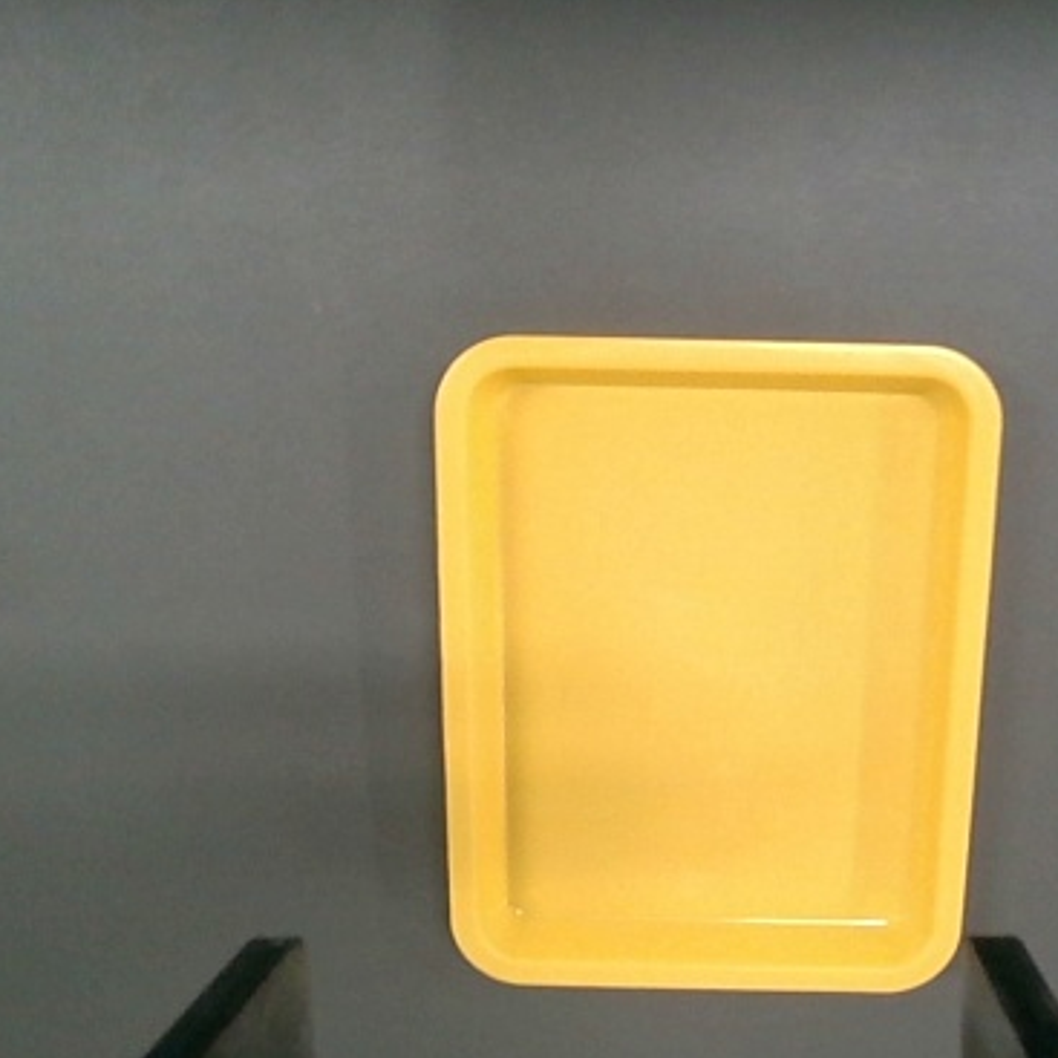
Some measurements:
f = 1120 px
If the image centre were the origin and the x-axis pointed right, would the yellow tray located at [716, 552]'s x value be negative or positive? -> positive
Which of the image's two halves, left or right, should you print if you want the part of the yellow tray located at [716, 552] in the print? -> right
